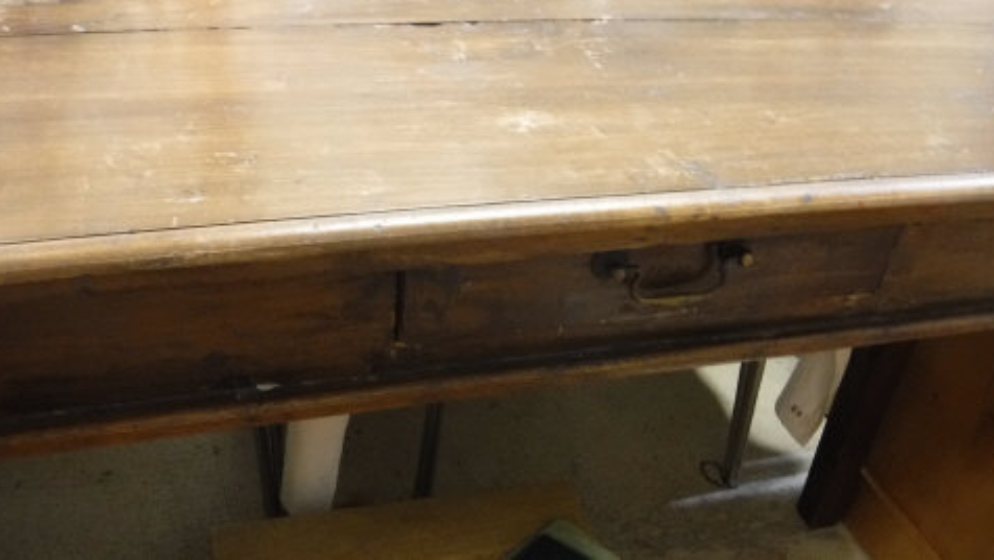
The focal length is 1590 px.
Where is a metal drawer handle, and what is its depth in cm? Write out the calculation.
Position in the image: (675, 291)
Endpoints: (598, 276), (752, 264)
Size in pixels = √((752 - 598)² + (276 - 264)²) = 154 px
Actual size ≈ 12.2 cm
Depth = focal length × actual size / size in pixels = 1590 × 12.2 / 154 = 126.0 cm
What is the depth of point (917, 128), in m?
1.321
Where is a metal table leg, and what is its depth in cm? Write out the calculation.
Position in the image: (738, 427)
Endpoints: (719, 485), (759, 360)
Size in pixels = √((759 - 719)² + (485 - 360)²) = 131 px
Actual size ≈ 16.5 cm
Depth = focal length × actual size / size in pixels = 1590 × 16.5 / 131 = 200.3 cm
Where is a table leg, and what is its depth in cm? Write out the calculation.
Position in the image: (850, 431)
Endpoints: (813, 525), (886, 345)
Size in pixels = √((886 - 813)² + (525 - 345)²) = 194 px
Actual size ≈ 23.6 cm
Depth = focal length × actual size / size in pixels = 1590 × 23.6 / 194 = 193.4 cm
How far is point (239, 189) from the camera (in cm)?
114.4
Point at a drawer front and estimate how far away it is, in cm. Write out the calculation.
Position in the image: (637, 295)
Endpoints: (404, 324), (884, 266)
Size in pixels = √((884 - 404)² + (324 - 266)²) = 483 px
Actual size ≈ 38.1 cm
Depth = focal length × actual size / size in pixels = 1590 × 38.1 / 483 = 125.4 cm
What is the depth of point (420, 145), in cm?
121.1
